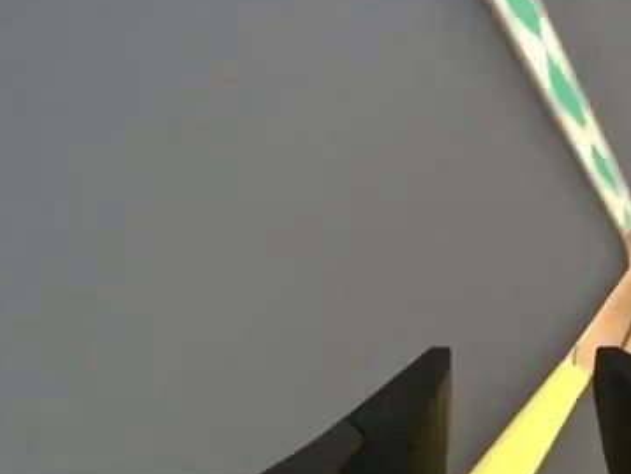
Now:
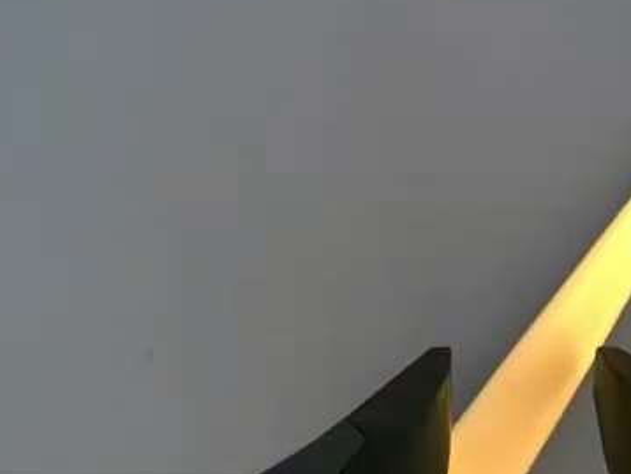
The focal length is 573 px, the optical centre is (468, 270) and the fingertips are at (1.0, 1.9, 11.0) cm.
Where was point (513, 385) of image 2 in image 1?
[489, 473]
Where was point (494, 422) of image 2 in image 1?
out of view
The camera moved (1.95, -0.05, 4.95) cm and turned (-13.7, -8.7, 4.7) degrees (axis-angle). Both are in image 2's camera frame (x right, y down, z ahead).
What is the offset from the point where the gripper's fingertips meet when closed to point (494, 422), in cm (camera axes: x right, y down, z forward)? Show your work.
Match in image 1: out of view, so can't triangulate
Depth: about 11.4 cm
Right of the camera = (x - centre x) * depth / focal length = (494 - 468) * 11.4 / 573 = 0.5 cm
Down from the camera = (y - centre y) * depth / focal length = (422 - 270) * 11.4 / 573 = 3.0 cm
Offset = (right, down, depth) - fingertips = (0.5, 3.0, 11.4) - (1.0, 1.9, 11.0) = (-0.5, 1.1, 0.4) cm
Would closing now pinch that exact spot? maybe
